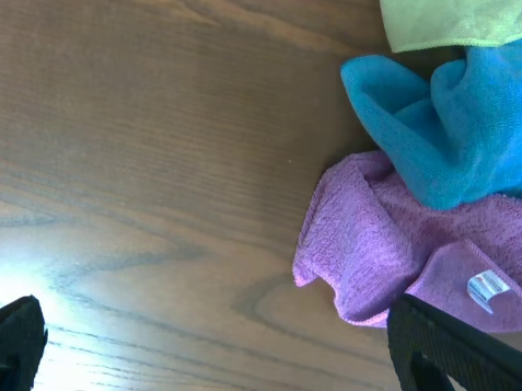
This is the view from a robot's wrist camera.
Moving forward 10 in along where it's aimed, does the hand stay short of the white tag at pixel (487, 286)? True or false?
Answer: false
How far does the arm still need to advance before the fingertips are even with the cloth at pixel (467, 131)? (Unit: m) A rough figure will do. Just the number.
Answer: 0.16
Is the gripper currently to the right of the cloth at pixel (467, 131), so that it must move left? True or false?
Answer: false
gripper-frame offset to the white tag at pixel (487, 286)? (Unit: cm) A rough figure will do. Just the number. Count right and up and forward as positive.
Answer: (+22, -11, +15)
